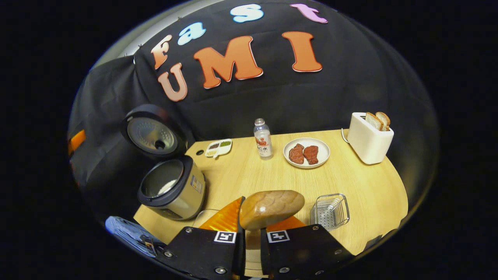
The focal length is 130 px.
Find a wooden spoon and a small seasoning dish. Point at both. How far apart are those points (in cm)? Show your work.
Wooden spoon: at (271, 208), depth ≈ 7.0 cm
Small seasoning dish: at (218, 147), depth ≈ 71.7 cm
Offset in the image plane ≈ 19.8 cm
Depth offset = 71.7 − 7.0 = 64.7 cm
Straight-line distance = √(offset in the image plane² + depth offset²) = √(19.8² + 64.7²) = 67.7 cm
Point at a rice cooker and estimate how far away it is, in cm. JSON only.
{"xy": [173, 188], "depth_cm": 26.8}
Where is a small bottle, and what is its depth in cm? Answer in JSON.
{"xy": [263, 139], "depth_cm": 47.9}
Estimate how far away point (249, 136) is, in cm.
81.7
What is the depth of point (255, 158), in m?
0.570
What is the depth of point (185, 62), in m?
0.540
